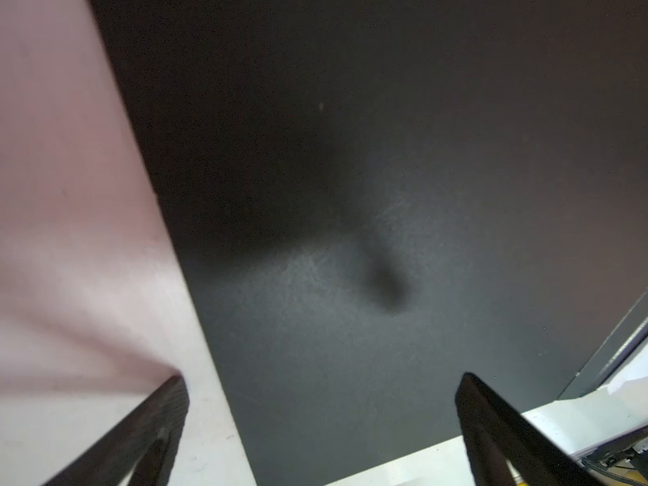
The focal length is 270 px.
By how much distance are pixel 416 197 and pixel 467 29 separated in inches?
1.50

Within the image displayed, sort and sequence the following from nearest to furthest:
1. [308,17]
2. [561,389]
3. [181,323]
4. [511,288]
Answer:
1. [308,17]
2. [181,323]
3. [511,288]
4. [561,389]

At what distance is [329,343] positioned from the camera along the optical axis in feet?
0.346

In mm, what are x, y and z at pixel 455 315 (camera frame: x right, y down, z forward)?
(57, 29, 121)

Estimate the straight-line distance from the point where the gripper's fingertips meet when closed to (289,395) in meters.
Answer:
0.026

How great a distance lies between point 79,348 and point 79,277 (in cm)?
2.4

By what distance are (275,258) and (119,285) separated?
0.132 feet

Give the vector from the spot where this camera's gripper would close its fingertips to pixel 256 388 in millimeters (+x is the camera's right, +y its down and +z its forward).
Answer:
(-23, 4, 12)

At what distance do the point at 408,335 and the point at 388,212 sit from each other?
6.1 centimetres

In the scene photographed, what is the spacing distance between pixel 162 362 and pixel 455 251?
0.344 feet

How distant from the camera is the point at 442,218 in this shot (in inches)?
3.48

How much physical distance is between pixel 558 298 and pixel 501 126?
10.7cm

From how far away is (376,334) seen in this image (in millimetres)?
111

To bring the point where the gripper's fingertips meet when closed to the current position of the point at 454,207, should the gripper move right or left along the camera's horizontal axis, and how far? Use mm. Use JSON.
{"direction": "right", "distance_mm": 45}

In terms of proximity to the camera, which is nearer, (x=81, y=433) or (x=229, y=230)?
(x=229, y=230)

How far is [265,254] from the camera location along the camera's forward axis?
3.00 inches

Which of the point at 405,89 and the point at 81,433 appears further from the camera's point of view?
the point at 81,433

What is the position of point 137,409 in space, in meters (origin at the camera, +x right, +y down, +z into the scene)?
(-0.052, 0.043, 0.074)

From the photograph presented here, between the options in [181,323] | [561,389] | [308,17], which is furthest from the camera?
[561,389]

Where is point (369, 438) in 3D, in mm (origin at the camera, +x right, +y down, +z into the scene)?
(26, 108, 163)

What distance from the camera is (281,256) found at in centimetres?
7.8

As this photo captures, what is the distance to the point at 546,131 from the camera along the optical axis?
0.082m

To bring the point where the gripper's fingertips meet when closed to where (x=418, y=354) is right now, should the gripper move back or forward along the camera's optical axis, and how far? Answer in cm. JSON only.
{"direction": "forward", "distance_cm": 3.4}

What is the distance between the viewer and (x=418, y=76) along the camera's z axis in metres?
0.063

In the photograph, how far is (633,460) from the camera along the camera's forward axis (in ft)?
1.524

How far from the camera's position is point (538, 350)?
0.544ft

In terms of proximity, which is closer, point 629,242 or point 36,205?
point 36,205
